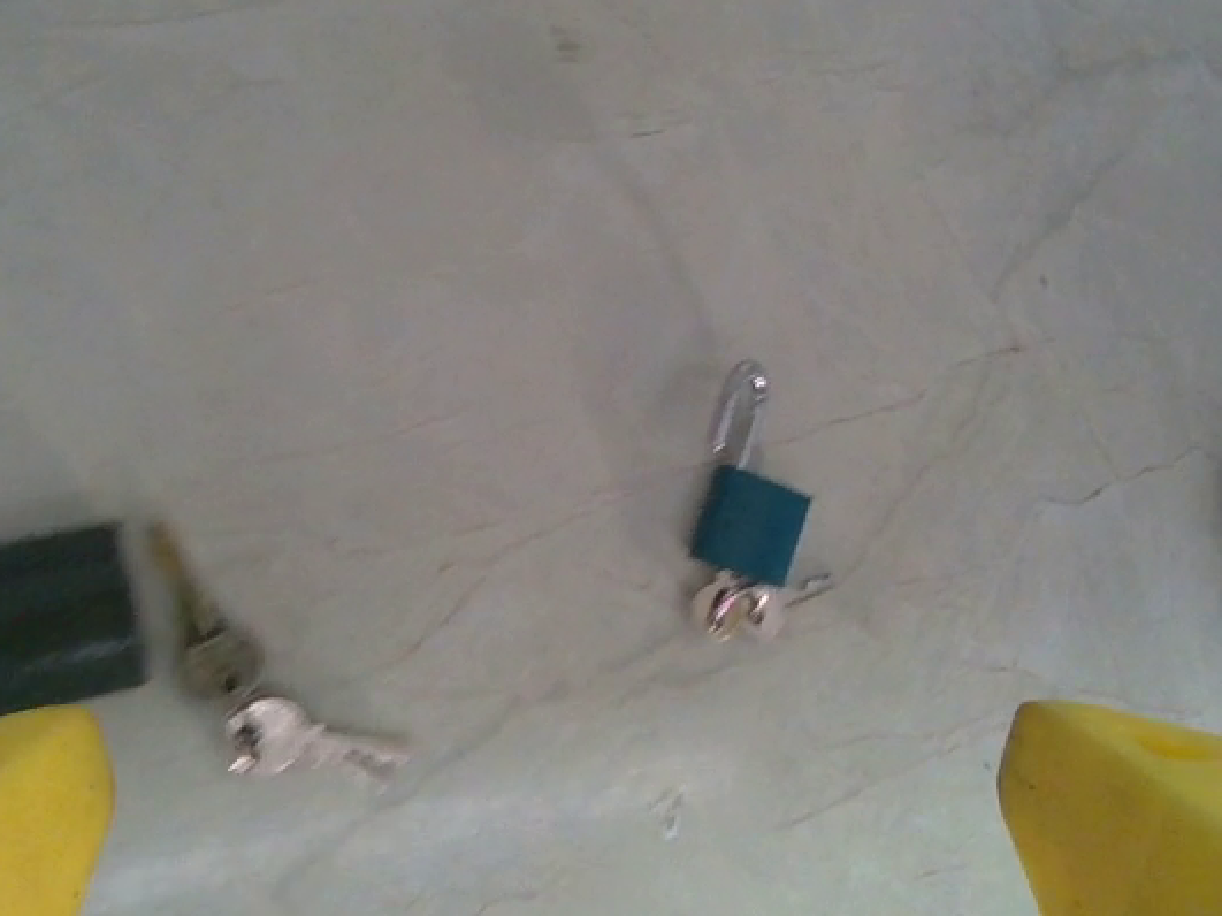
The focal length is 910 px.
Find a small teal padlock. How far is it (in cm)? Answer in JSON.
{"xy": [751, 525], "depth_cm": 21.4}
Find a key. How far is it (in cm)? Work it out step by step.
Position in the image: (275, 737)
Edges: (226, 733), (394, 742)
Size in the image = sqrt((394 - 226)**2 + (742 - 733)**2) = 168 px
Actual size ~ 3.5 cm
Distance = focal length * actual size / size in the image = 910 * 3.5 / 168 = 19.0 cm
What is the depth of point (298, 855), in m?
0.191
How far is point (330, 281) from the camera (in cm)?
18.9
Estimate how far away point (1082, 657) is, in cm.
26.9
